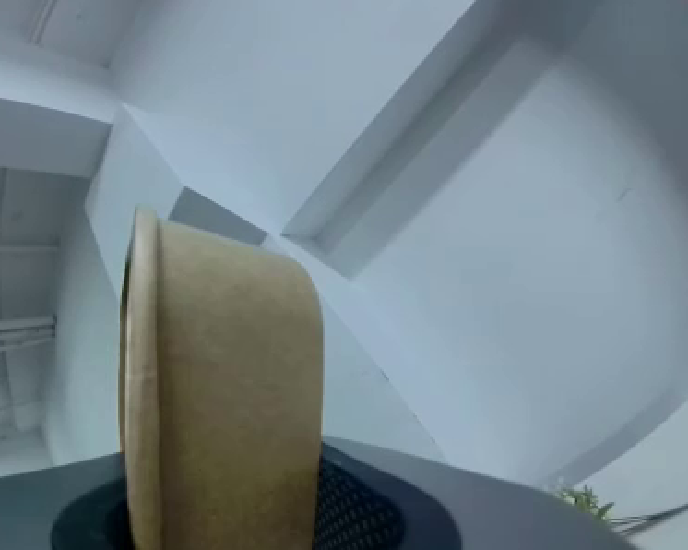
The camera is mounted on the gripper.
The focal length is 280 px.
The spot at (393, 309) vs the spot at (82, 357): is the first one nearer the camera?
yes

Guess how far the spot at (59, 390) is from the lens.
I'd estimate 145.2 cm.

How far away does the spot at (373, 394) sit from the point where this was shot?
48.9 cm from the camera.

